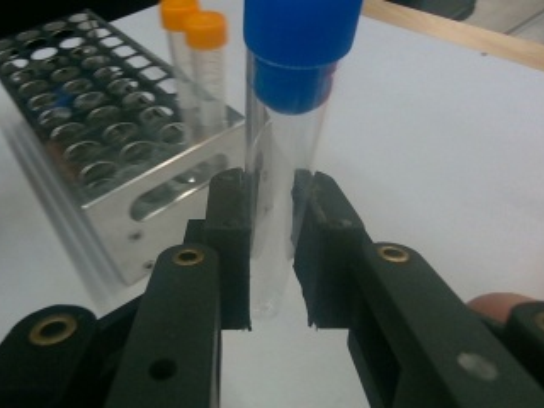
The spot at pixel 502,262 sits 0.231 m from the camera.
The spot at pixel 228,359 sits 0.194 m from the camera.
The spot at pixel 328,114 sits 0.333 m from the camera.
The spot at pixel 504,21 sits 1.935 m from the camera.
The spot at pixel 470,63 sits 0.383 m from the camera.
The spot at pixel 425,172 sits 0.283 m from the camera.
